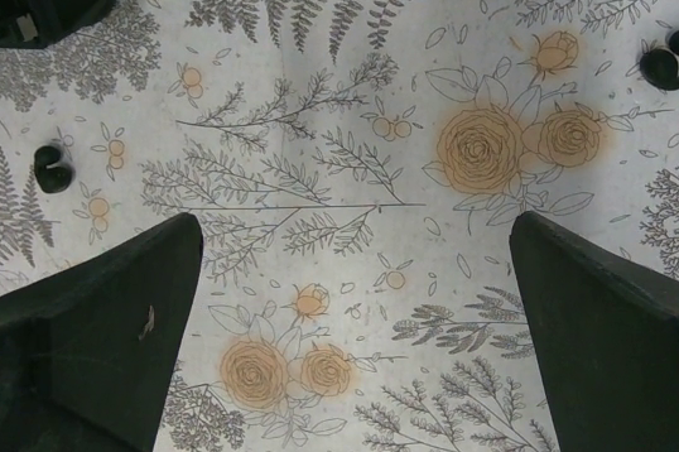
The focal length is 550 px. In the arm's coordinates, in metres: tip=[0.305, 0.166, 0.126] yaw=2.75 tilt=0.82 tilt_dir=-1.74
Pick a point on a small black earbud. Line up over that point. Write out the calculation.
Small black earbud: pixel (659, 66)
Spot straight below the gripper: (415, 175)
Gap right in the picture ≈ 0.106 m
Gap up in the picture ≈ 0.050 m
Picture right, in the arm's axes = (cos(yaw), sin(yaw)) = (cos(2.75), sin(2.75)) = (-0.924, 0.382)
Picture up, in the arm's axes = (-sin(yaw), cos(yaw)) = (-0.382, -0.924)
Move = gap right × picture right + gap up × picture up = 0.106 × (-0.924, 0.382) + 0.050 × (-0.382, -0.924) = (-0.117, -0.006) m
New position = tip + move = (0.305, 0.166) + (-0.117, -0.006) = (0.188, 0.160) m
Length of the move = √((-0.117)² + (-0.006)²) = 0.117 m
Lined up before moving (within 0.02 m)? 0.117 ≥ 0.02, so no
